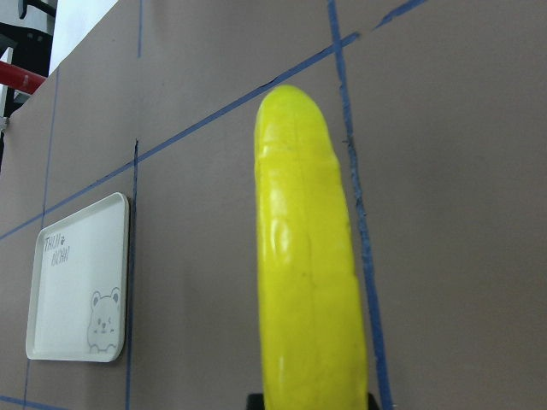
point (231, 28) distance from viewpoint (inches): 21.7
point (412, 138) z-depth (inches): 13.6
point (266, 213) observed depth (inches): 5.0
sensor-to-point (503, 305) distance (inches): 10.9
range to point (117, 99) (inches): 29.7
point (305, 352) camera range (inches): 4.2
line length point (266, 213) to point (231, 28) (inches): 19.4
